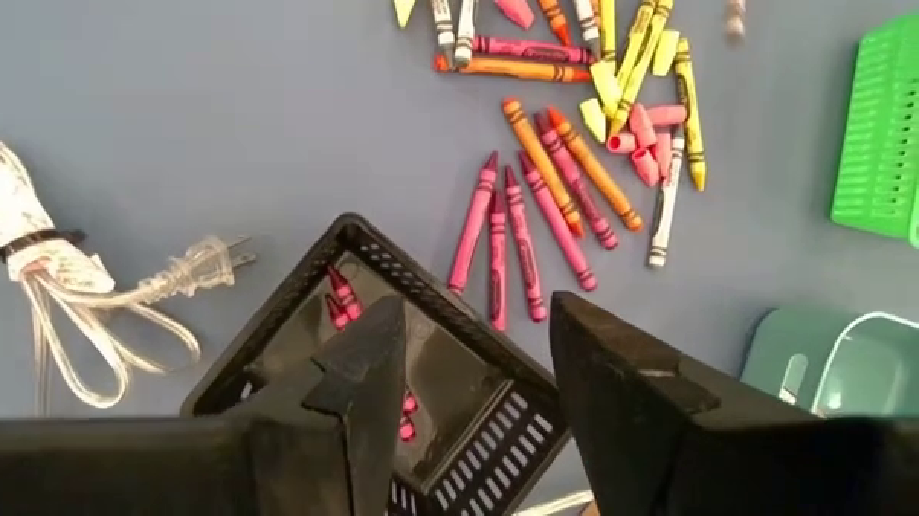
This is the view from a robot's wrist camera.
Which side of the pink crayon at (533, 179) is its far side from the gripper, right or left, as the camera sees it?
Right
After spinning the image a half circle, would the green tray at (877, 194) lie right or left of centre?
Left
